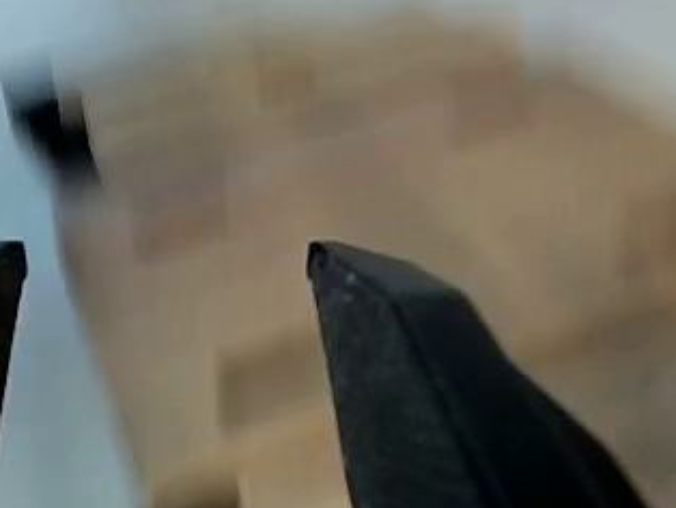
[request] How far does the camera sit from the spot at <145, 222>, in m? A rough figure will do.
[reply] It's roughly 0.24 m from the lens.
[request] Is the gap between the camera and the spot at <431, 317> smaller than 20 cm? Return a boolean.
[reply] true
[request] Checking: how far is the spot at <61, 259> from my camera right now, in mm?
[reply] I'd say 247 mm.
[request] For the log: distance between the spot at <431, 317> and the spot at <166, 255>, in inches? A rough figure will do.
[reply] About 7 in.
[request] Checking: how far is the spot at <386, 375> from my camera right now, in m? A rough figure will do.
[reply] It's about 0.08 m away.
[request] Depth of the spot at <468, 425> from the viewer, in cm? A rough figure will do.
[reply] Approximately 6 cm.
